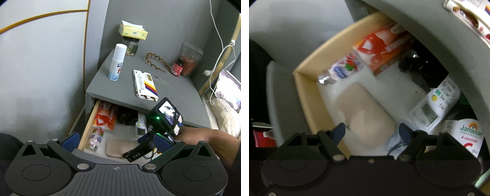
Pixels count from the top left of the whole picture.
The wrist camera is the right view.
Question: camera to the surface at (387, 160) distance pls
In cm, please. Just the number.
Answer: 5.3

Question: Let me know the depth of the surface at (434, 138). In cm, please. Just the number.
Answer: 7.7

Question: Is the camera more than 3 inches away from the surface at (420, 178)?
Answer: No.

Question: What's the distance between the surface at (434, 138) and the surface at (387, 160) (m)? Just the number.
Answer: 0.050

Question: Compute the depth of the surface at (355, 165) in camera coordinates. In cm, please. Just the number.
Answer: 4.9

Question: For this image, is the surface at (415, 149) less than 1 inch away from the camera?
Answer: No.

